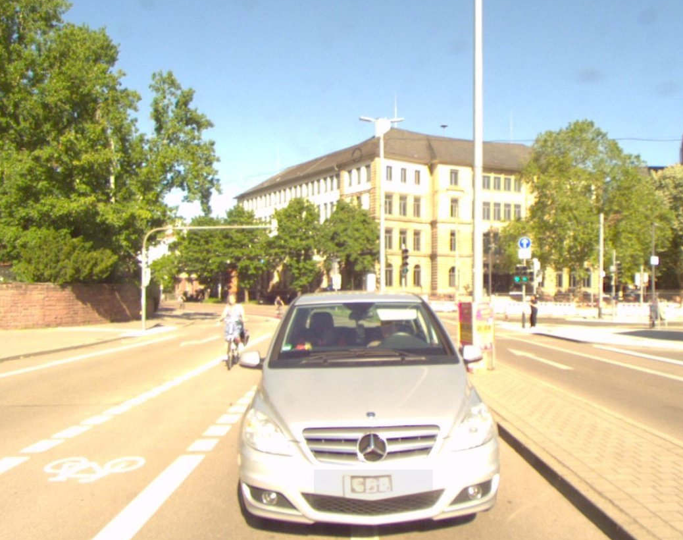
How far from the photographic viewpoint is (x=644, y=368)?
44.9 feet

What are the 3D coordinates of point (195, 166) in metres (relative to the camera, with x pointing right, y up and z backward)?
(-8.44, 5.96, -35.27)

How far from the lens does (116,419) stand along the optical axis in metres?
8.53

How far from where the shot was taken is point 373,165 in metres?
77.5

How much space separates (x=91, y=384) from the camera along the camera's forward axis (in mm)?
12297

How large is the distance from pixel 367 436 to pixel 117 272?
3549 cm

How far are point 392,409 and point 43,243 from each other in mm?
30929

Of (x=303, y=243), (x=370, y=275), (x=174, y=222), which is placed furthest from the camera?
(x=303, y=243)

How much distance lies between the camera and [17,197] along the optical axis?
103ft

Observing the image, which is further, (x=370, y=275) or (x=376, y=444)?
(x=370, y=275)

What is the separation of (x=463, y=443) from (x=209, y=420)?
17.6 feet

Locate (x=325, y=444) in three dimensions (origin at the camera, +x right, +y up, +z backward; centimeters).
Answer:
(-9, -105, -355)

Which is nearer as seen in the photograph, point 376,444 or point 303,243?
point 376,444

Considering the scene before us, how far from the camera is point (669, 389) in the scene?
413 inches

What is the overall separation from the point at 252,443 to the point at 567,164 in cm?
6777

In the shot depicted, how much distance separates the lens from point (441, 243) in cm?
7995

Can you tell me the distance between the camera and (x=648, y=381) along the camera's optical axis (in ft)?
37.8

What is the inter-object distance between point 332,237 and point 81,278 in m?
39.2

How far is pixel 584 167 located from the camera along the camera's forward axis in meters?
64.0

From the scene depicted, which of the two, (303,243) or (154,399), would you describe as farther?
(303,243)

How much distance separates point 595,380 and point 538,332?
16026mm

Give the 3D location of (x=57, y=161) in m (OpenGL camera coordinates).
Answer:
(-14.76, 5.59, -31.73)

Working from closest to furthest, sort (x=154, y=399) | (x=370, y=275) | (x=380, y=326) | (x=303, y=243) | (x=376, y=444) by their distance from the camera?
(x=376, y=444)
(x=380, y=326)
(x=154, y=399)
(x=370, y=275)
(x=303, y=243)
